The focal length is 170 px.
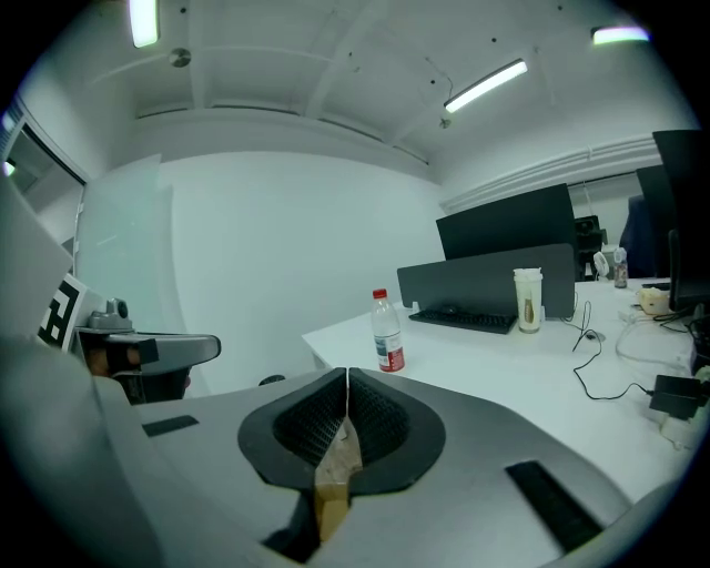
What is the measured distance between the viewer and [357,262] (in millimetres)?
1852

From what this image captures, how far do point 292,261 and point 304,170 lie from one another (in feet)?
3.44

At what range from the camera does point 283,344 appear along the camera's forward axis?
1.42 meters

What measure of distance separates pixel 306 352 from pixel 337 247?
1.10 m

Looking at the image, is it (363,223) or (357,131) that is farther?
(357,131)

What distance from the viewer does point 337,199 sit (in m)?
1.78

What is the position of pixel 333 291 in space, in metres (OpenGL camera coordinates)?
(-0.186, -0.060, -1.692)

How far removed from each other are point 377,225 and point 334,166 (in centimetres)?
90.7

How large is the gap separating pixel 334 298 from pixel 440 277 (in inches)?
45.01

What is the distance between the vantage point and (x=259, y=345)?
131.4 centimetres

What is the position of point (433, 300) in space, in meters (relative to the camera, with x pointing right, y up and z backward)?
(0.407, -0.074, -0.790)

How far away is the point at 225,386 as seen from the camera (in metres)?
1.13

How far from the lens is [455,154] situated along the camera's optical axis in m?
2.55

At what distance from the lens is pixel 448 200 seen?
2.80 metres

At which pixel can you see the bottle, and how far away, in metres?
(387,332), 0.352 metres

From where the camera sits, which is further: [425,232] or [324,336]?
[425,232]

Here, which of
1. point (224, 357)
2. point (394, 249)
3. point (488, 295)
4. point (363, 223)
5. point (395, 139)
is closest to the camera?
point (488, 295)

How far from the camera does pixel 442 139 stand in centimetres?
250.2
